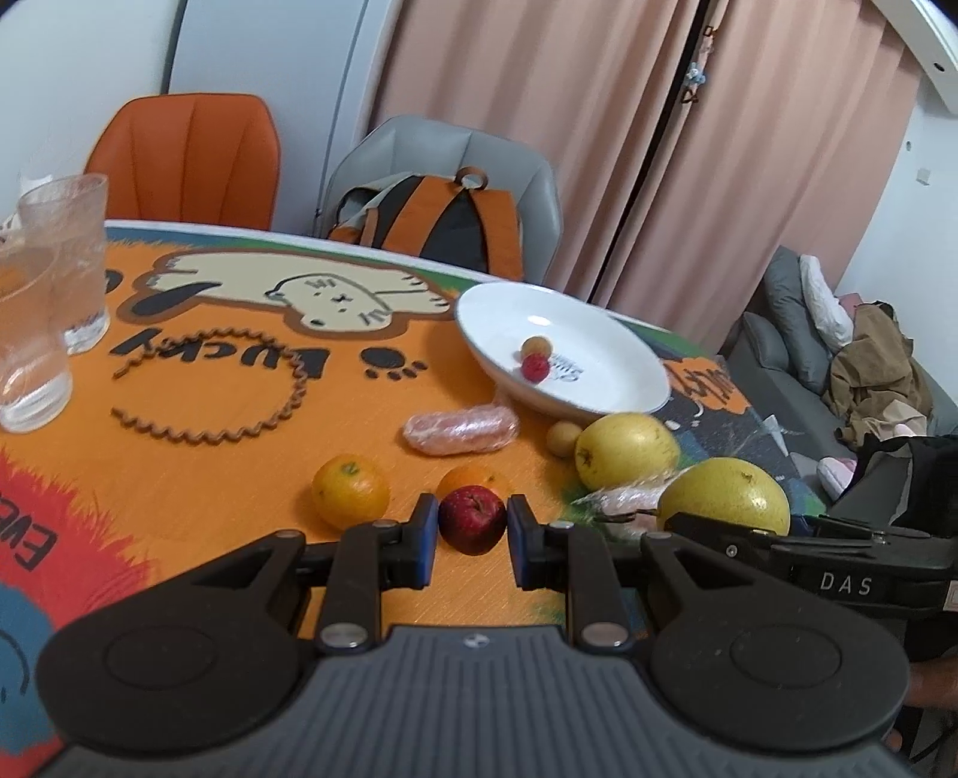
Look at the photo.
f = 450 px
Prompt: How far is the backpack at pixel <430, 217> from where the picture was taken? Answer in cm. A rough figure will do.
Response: 74 centimetres.

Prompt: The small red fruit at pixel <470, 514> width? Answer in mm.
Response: 21 millimetres.

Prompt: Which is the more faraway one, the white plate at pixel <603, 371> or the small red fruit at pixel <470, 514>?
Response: The white plate.

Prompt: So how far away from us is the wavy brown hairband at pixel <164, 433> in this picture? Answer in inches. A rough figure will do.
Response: 9 inches.

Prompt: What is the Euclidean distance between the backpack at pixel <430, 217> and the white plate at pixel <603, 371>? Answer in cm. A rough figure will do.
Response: 47 centimetres.

